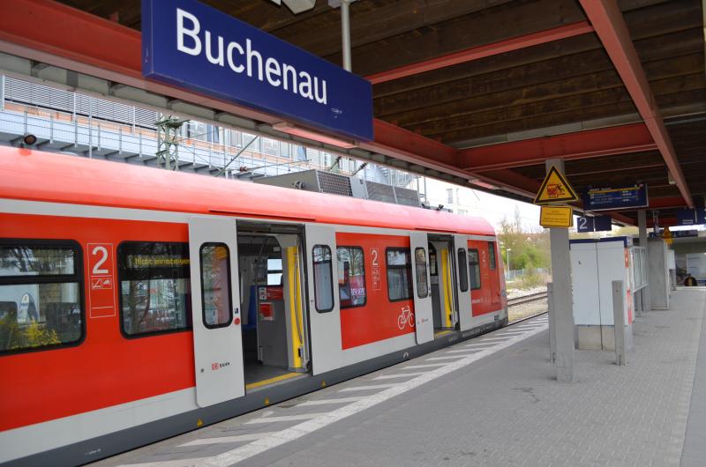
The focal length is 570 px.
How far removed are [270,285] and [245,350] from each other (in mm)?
1854

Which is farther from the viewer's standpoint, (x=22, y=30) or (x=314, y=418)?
(x=314, y=418)

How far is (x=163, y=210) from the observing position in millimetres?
6254

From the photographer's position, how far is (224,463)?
5156 millimetres

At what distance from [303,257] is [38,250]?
3760mm

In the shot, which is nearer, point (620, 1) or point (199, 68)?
point (199, 68)

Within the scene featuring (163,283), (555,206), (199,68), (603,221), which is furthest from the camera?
(603,221)

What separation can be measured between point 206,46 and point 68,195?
2786mm

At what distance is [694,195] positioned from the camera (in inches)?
833

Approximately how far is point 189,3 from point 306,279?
5.20 metres

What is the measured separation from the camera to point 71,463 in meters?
5.03

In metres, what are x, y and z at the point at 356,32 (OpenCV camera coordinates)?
(0.04, -2.10, 5.91)

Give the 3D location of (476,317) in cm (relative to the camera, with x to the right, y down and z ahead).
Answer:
(293, 200, 1349)

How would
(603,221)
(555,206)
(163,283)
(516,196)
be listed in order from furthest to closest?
1. (603,221)
2. (516,196)
3. (555,206)
4. (163,283)

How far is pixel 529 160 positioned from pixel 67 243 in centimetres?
805

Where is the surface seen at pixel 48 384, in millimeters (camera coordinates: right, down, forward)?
(-2658, 1320, 4945)

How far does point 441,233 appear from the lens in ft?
40.7

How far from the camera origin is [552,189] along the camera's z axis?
8.25 m

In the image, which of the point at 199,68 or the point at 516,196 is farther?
the point at 516,196

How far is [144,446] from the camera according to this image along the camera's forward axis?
571 centimetres

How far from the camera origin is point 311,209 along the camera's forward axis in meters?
8.55

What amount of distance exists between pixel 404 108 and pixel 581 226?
1901cm

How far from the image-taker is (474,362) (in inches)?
383
